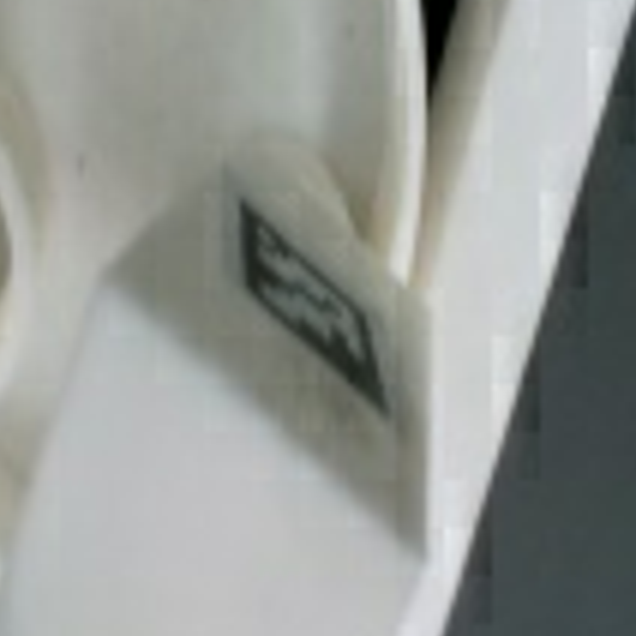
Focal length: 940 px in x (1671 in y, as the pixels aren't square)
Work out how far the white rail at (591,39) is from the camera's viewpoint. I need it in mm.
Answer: 158
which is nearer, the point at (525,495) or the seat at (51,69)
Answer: seat at (51,69)
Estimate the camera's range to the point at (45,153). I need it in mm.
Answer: 171
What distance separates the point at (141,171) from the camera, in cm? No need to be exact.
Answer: 17
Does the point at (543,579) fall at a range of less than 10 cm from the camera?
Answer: Nope
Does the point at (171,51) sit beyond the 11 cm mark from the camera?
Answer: Yep
